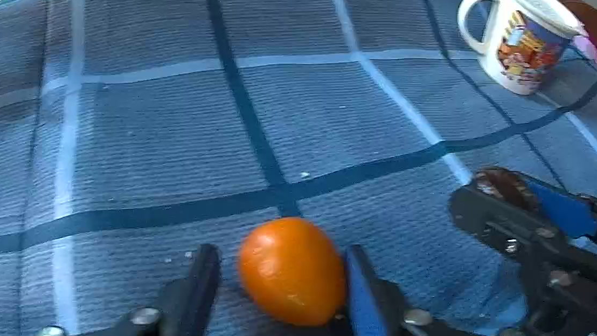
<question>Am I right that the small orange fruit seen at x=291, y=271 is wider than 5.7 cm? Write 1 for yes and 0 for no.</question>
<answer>0</answer>
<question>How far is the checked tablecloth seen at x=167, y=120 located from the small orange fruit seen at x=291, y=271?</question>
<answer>12 cm.</answer>
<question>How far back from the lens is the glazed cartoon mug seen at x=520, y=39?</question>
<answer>22 cm.</answer>
